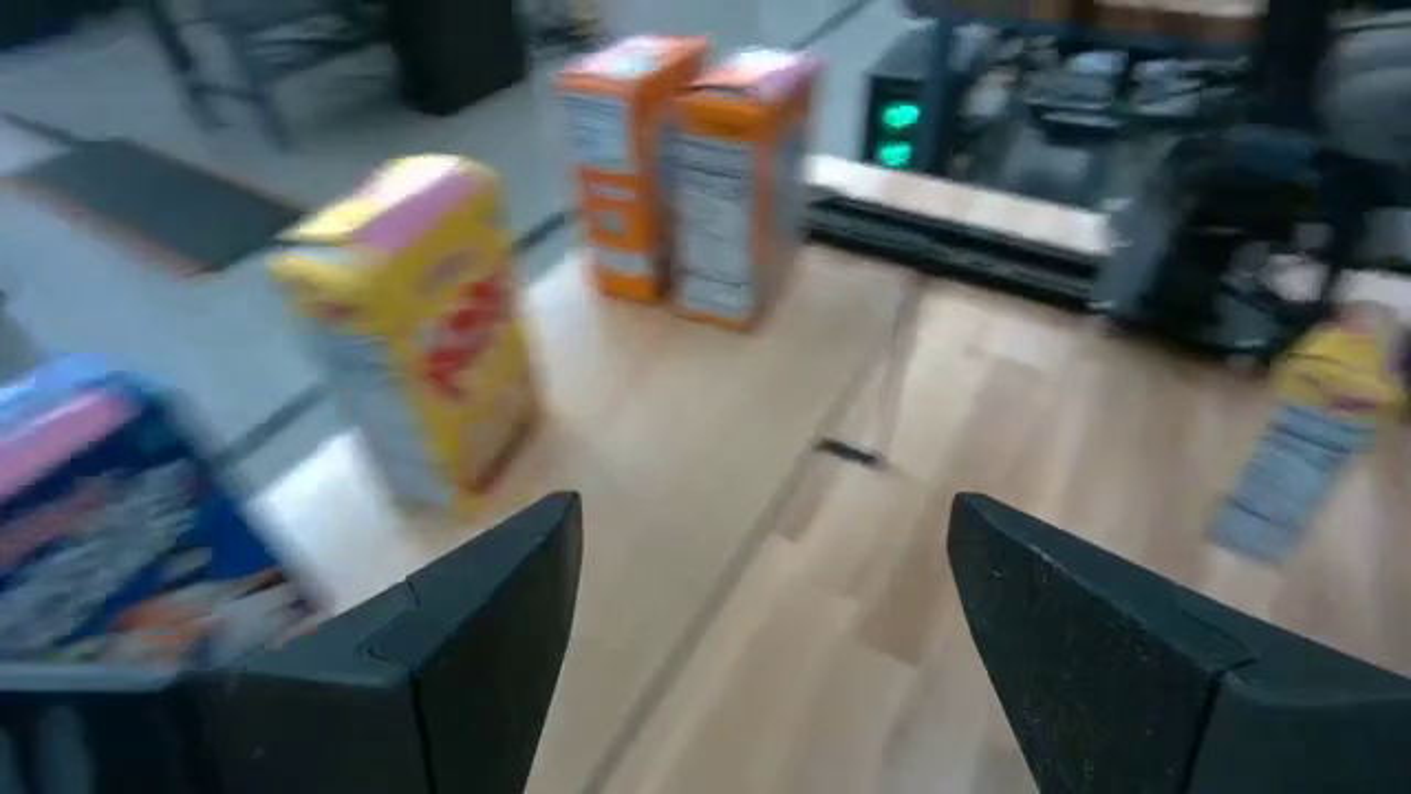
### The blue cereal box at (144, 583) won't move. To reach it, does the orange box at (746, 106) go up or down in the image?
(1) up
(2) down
(2)

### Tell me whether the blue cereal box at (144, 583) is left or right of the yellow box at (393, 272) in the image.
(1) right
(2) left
(2)

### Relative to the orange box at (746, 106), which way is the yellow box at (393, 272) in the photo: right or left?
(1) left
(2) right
(1)

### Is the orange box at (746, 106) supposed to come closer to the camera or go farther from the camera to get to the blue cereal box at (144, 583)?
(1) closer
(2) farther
(1)

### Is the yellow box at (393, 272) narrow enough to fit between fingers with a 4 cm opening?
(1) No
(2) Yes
(1)

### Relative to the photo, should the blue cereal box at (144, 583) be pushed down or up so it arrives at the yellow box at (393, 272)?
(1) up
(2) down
(1)

